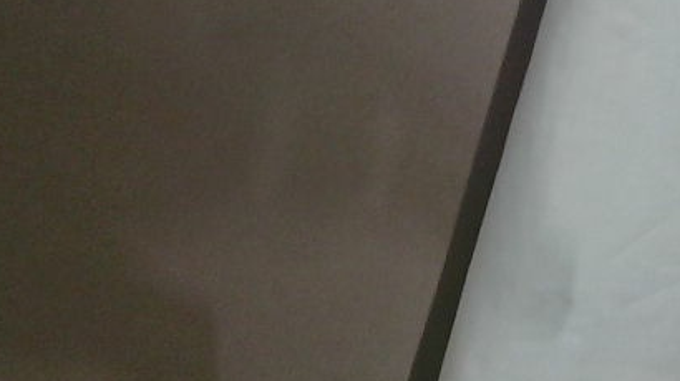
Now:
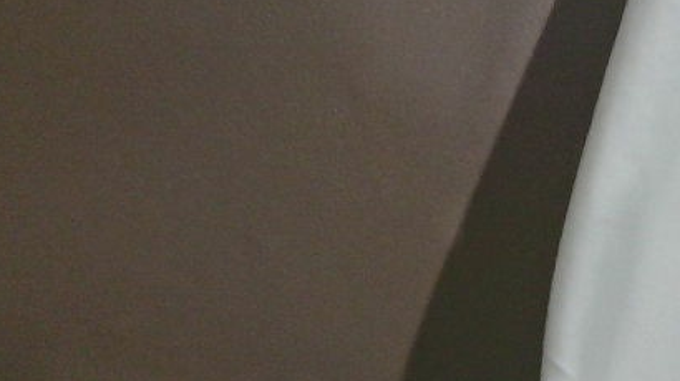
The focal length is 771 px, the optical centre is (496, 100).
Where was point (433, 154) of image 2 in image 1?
out of view
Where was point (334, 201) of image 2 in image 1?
out of view
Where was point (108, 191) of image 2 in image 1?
out of view
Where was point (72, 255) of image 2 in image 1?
out of view
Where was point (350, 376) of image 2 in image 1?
out of view
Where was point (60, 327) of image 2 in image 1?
out of view
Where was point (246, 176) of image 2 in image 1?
out of view
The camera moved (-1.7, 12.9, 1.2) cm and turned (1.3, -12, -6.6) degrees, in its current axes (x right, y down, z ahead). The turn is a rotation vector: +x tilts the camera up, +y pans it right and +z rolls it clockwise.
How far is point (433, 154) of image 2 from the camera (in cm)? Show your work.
Same point in image 1: out of view, so can't triangulate
Estimated depth ≈ 17.2 cm
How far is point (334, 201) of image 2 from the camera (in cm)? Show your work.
Same point in image 1: out of view, so can't triangulate
Estimated depth ≈ 16.9 cm
